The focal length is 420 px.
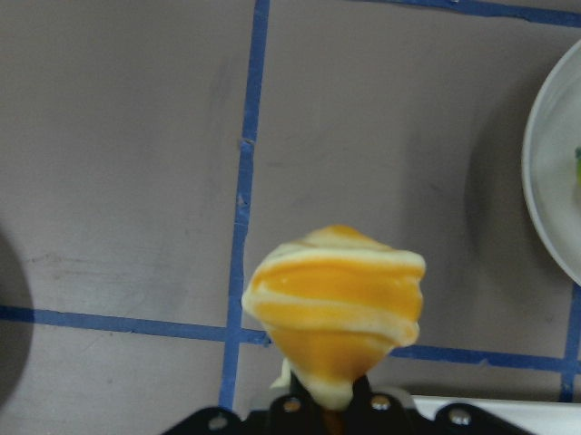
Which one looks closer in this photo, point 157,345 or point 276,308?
point 276,308

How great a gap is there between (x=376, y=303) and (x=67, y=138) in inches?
10.02

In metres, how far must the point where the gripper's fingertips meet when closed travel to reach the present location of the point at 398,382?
0.159

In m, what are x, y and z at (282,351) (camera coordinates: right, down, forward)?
(-0.003, 0.039, 0.125)

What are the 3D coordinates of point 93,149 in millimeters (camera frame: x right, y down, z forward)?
(-135, -46, 285)

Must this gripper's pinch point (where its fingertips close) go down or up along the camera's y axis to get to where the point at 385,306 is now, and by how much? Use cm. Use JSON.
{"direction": "up", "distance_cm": 3.3}

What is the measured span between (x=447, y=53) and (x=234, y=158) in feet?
0.528

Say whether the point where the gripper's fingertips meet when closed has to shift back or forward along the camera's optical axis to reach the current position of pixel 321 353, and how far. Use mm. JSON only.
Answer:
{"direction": "back", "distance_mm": 43}

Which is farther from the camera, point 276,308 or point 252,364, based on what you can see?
point 252,364

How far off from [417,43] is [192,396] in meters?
0.287

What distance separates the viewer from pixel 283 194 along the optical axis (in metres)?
0.289

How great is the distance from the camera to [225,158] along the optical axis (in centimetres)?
28.7

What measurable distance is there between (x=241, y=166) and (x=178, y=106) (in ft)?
0.192

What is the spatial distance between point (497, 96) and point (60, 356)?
35.0cm

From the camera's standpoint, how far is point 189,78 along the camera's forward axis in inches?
11.20

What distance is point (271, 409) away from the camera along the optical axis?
0.369ft

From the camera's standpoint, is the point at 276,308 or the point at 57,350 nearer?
the point at 276,308

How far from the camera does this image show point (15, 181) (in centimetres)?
28.6

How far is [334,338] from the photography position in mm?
116

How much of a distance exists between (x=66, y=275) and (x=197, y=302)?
91mm

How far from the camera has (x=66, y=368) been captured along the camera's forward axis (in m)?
0.291

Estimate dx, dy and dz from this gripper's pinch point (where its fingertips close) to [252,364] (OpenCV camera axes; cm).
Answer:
(-3.9, 4.5, 13.3)

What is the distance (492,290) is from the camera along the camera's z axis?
0.962 ft

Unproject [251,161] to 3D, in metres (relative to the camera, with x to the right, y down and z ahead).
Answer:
(-0.028, -0.038, 0.287)

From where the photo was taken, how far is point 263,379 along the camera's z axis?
293mm
